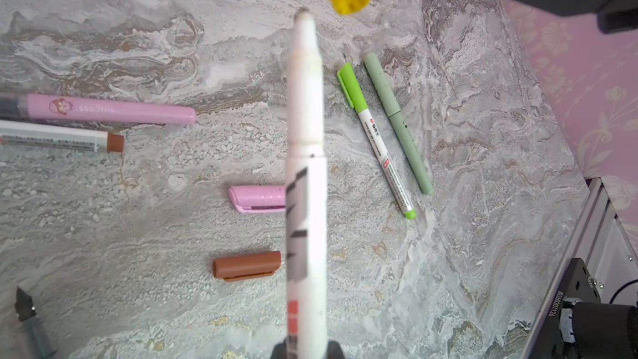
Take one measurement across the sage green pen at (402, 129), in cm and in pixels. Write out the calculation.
True span ≈ 13.8 cm
Opposite edges: (368, 53), (431, 193)
Apparent span = sqrt((431 - 368)^2 + (193 - 53)^2) = 154 px
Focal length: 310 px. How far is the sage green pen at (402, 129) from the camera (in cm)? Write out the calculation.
Distance from the camera = focal length * true span / apparent span = 310 * 13.8 / 154 = 27.8 cm
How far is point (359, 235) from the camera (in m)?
0.251
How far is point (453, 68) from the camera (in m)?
0.379
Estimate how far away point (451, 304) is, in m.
0.289
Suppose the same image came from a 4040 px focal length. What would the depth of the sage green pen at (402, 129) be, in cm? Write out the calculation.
Distance from the camera = focal length * true span / apparent span = 4040 * 13.8 / 154 = 362.0 cm
